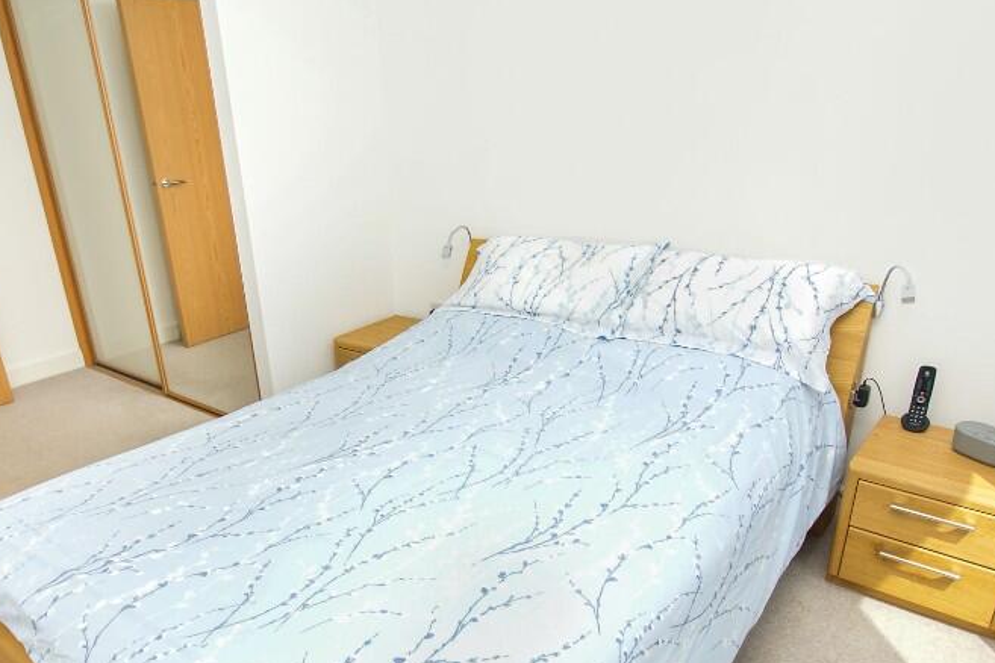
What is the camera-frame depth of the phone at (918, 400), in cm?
217.3
